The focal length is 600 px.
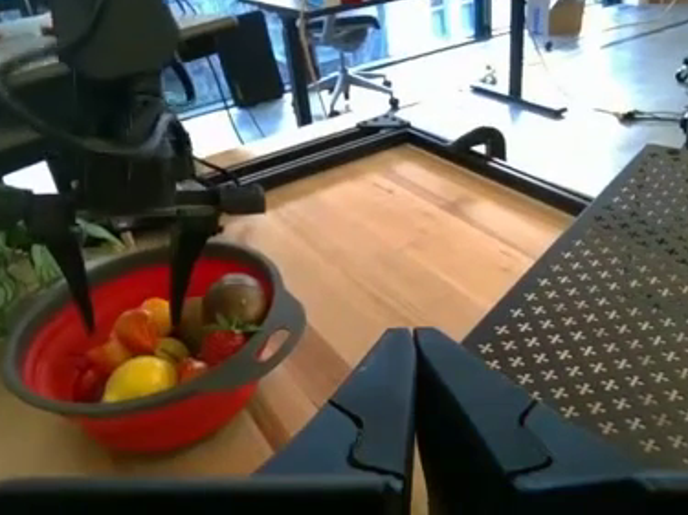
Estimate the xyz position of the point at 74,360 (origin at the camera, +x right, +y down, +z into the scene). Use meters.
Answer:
(-0.212, 0.080, 0.475)

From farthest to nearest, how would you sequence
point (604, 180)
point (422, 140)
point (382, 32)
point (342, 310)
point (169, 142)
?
1. point (382, 32)
2. point (604, 180)
3. point (422, 140)
4. point (342, 310)
5. point (169, 142)

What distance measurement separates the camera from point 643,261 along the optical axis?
1.080 feet

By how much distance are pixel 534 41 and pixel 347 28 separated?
1.721 m

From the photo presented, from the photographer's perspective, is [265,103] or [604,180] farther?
[265,103]

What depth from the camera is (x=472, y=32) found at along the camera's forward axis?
4274mm

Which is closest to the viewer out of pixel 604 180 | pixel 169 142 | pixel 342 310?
pixel 169 142

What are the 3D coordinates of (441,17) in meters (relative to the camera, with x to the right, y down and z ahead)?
(0.685, -1.691, 4.118)

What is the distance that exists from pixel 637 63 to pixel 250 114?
2.524 metres

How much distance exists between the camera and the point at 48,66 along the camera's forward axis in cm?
92.6

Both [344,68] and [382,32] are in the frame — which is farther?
[382,32]

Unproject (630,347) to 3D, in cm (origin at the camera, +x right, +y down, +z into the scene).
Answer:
(13.3, 4.2, 27.2)

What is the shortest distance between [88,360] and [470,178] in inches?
19.66

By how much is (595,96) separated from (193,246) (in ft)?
11.303

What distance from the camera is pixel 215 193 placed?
416mm

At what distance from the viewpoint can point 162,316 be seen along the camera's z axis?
466mm

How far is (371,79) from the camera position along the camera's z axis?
380.0 cm

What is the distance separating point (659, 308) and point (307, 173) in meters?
0.591

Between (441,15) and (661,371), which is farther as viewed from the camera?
(441,15)

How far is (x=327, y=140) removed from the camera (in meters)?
0.893

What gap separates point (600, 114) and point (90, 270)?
10.321ft

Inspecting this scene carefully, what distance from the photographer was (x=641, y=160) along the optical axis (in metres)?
0.439

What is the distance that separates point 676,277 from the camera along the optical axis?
0.314 metres
